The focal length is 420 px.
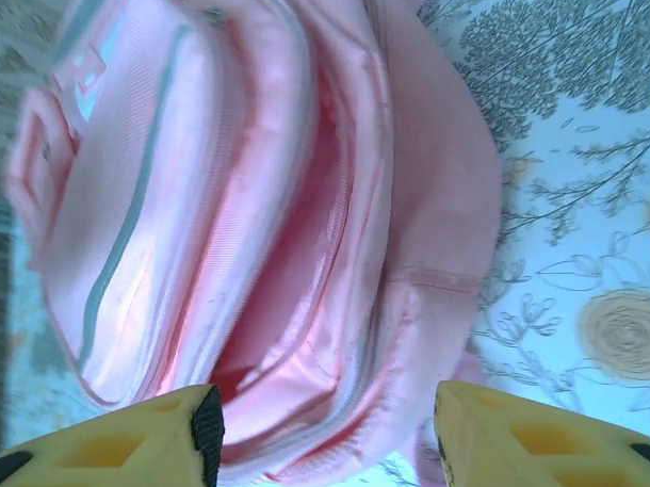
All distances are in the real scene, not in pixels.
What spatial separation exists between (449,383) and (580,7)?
21.8 cm

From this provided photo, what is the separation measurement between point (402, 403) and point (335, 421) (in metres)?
0.032

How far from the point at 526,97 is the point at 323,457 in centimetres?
20.8

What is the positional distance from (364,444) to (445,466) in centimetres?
10.1

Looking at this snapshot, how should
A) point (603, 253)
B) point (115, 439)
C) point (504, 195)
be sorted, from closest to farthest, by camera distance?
point (115, 439)
point (603, 253)
point (504, 195)

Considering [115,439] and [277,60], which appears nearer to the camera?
[115,439]

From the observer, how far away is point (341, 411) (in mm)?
180

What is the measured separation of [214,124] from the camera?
163 millimetres

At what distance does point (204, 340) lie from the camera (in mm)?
182

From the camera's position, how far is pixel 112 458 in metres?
0.070

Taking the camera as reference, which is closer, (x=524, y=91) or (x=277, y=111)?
(x=277, y=111)

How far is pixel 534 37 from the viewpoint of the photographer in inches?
8.68

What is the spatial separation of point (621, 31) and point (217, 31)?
0.615 feet

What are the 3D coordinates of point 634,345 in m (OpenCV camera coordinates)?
(0.132, 0.043, 0.176)

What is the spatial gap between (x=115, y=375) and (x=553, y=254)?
0.234 m

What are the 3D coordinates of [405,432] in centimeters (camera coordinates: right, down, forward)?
(3.5, 8.2, 18.0)

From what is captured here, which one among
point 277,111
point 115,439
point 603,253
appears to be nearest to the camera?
point 115,439

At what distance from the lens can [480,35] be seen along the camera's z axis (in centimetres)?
24.0

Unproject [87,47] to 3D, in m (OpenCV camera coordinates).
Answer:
(-0.161, -0.133, 0.278)

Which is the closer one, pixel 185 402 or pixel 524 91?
pixel 185 402

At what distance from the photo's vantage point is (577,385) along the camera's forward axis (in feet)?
0.611

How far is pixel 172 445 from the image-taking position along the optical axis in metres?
0.065

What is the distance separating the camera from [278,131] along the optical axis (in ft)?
0.533
